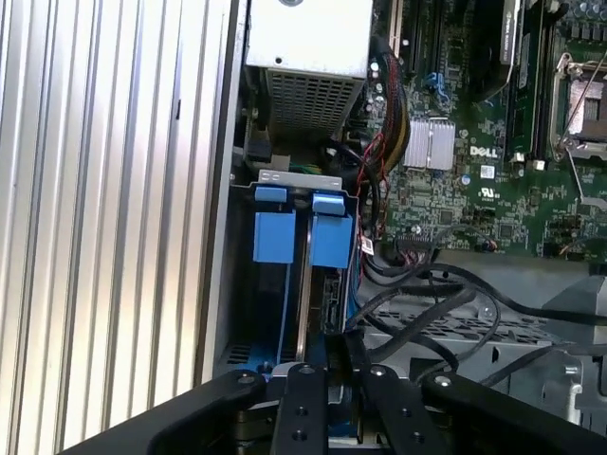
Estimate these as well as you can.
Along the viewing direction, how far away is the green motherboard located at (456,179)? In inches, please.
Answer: 13.6 inches.
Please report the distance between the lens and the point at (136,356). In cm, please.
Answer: 33.1 centimeters.
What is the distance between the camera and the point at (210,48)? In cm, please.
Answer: 34.8 centimeters.
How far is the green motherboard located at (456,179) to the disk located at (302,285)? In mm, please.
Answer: 215 millimeters.
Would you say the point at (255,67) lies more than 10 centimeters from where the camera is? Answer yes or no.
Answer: Yes.
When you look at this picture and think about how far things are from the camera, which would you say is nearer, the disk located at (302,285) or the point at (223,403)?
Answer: The point at (223,403).
